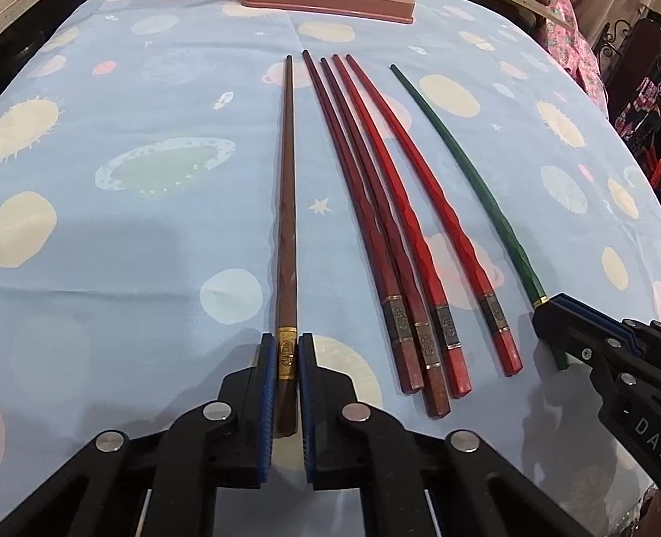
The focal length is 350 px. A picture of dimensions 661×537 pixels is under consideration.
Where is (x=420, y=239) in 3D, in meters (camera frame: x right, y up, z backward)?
(0.043, 0.013, -0.163)

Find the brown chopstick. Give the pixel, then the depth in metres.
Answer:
[287, 201], 0.161 metres

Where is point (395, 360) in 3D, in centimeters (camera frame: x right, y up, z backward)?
(2.6, -3.7, -13.6)

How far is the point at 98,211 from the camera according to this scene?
13.9 cm

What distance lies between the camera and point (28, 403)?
9.3cm

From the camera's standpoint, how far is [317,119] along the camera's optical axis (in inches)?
7.66

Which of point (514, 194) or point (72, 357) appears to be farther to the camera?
point (514, 194)

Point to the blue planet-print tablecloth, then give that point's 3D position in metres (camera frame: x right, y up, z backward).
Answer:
(86, 235), at (-0.111, 0.014, -0.132)

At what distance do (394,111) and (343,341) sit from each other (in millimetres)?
158

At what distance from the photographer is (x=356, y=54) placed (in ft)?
0.80

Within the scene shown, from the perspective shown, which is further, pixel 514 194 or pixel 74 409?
pixel 514 194

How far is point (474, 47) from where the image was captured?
0.32m

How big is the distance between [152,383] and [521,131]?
0.30 m

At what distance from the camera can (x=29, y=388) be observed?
0.314 feet

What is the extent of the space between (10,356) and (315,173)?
0.17 m

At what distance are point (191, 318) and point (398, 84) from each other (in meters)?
0.22

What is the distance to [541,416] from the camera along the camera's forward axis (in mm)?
136

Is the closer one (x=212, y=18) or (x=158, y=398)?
(x=158, y=398)

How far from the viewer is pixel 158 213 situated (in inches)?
5.73
